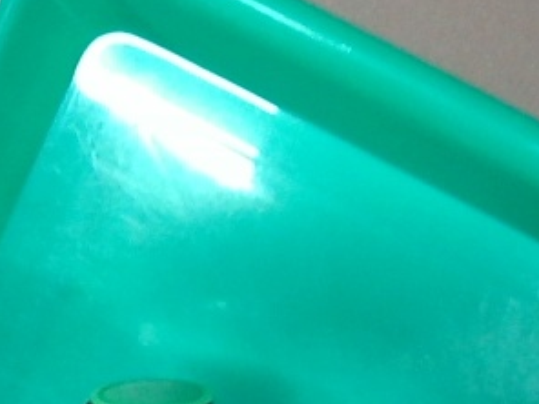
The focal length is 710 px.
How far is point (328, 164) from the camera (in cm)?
18.3
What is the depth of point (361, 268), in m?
0.186
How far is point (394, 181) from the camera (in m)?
0.181
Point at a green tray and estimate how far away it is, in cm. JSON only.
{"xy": [485, 355], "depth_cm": 18.5}
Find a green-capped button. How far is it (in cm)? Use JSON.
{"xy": [130, 401], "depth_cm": 13.7}
